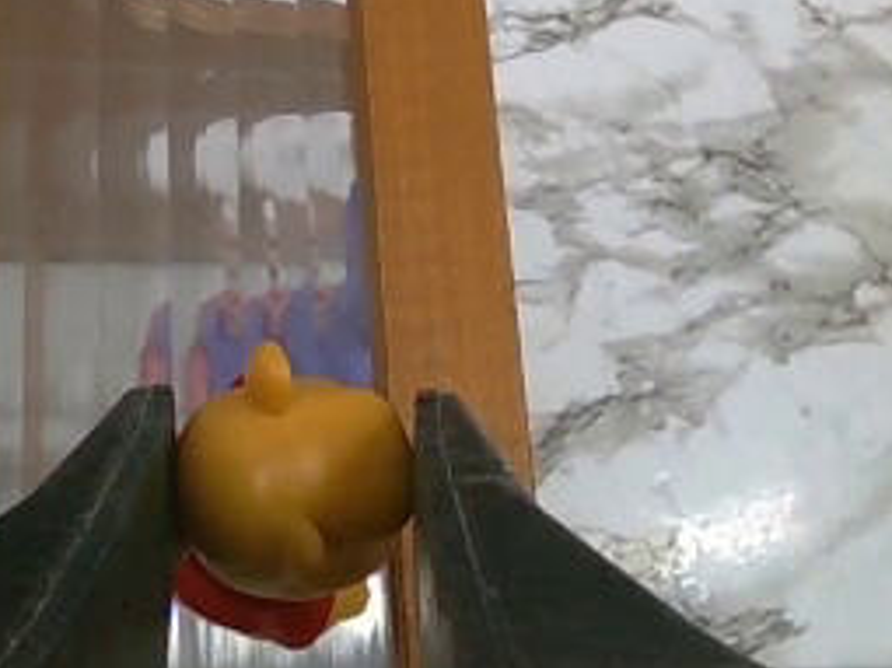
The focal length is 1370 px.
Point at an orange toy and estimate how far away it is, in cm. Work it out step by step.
Location: (295, 477)
Endpoints: (179, 450), (386, 554)
Apparent span = √((386 - 179)² + (554 - 450)²) = 232 px
Physical span ≈ 2.3 cm
Distance = focal length · physical span / apparent span = 1370 · 2.3 / 232 = 13.6 cm
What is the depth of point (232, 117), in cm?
20.0
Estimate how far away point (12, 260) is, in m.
0.184
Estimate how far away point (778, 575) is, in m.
0.502
